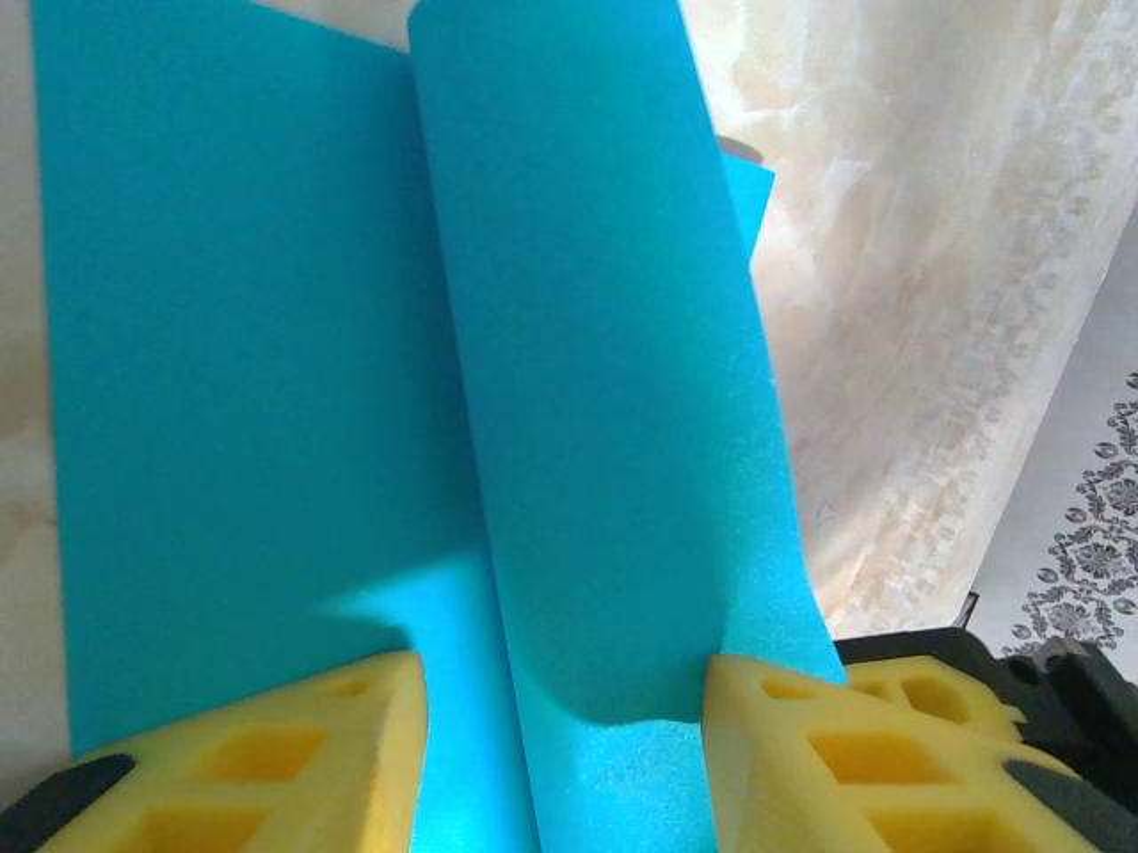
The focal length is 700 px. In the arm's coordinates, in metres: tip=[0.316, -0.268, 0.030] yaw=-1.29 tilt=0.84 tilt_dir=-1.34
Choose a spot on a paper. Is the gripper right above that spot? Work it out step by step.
Paper: at (251, 356)
Where the gripper would land: (563, 687)
Offset right in the image ≈ -0.025 m
Offset up in the image ≈ 0.051 m
Image right, in the arm's axes = (cos(yaw), sin(yaw)) = (cos(-1.29), sin(-1.29)) = (0.277, -0.961)
Image up, in the arm's axes = (-sin(yaw), cos(yaw)) = (0.961, 0.277)
Move = offset right × image right + offset up × image up = -0.025 × (0.277, -0.961) + 0.051 × (0.961, 0.277) = (0.042, 0.038) m
Goal = tip + move = (0.316, -0.268) + (0.042, 0.038) = (0.358, -0.230) m
Distance to move = √(0.042² + 0.038²) = 0.057 m
Lined up (within 0.02 m)? 0.057 ≥ 0.02, so no
